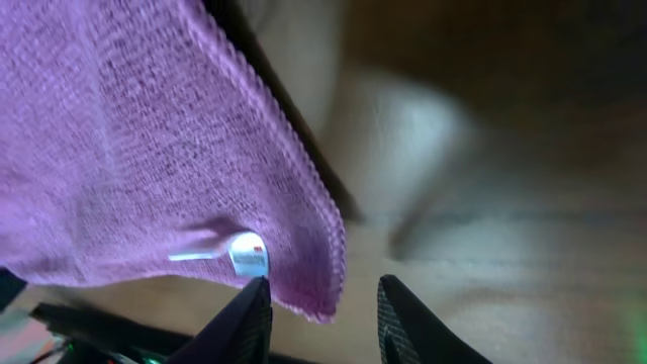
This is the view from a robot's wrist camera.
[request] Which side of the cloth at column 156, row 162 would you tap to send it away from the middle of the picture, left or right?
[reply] right
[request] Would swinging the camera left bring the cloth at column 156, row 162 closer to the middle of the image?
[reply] yes
